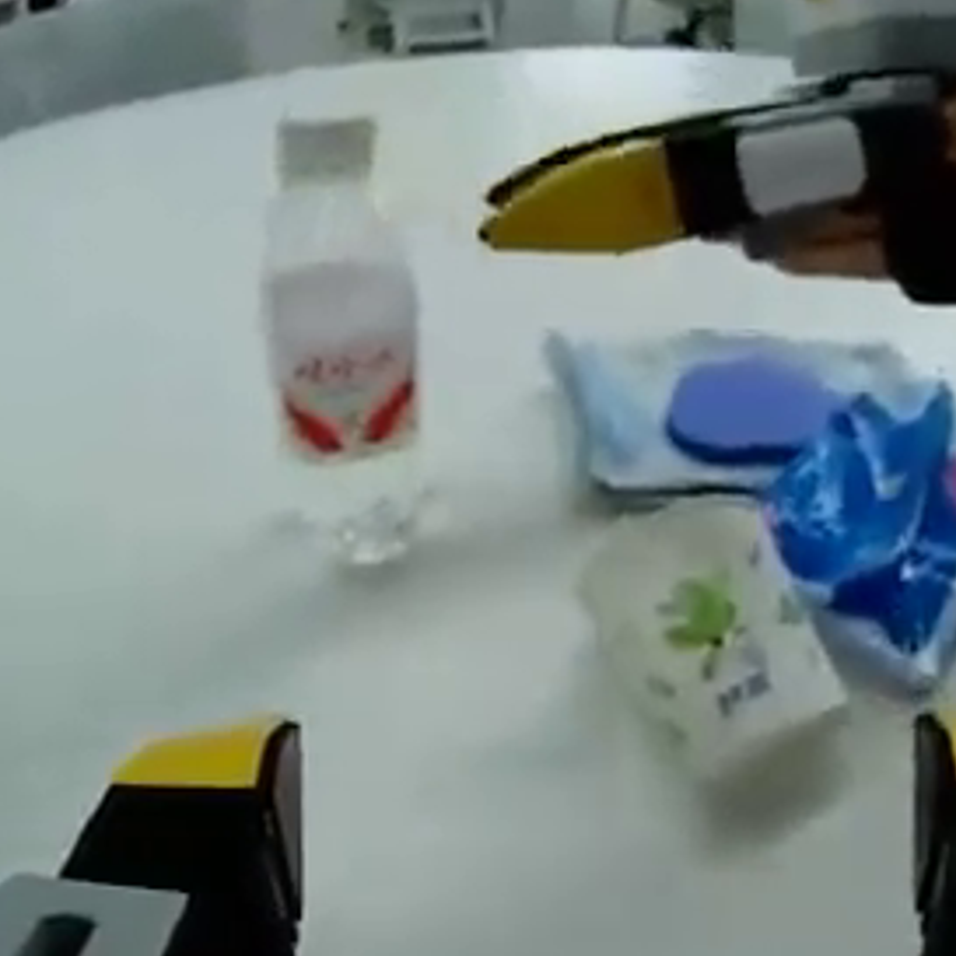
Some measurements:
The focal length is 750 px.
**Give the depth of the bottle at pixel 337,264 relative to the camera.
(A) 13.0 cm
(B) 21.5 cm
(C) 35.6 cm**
(B)

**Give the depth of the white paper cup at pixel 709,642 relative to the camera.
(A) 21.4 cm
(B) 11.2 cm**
(A)

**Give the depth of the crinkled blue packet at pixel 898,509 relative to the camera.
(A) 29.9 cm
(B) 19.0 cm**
(A)

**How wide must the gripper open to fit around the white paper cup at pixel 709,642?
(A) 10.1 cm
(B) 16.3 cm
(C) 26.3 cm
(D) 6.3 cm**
(D)

